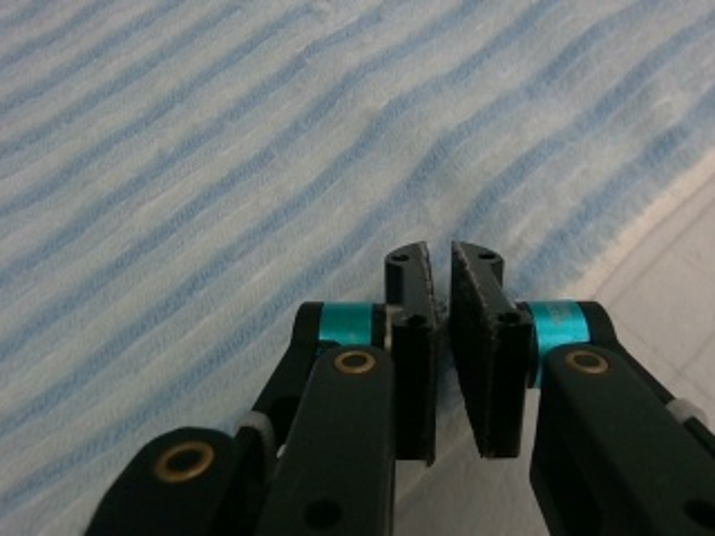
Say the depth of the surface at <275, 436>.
around 70 millimetres
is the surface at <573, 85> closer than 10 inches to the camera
yes
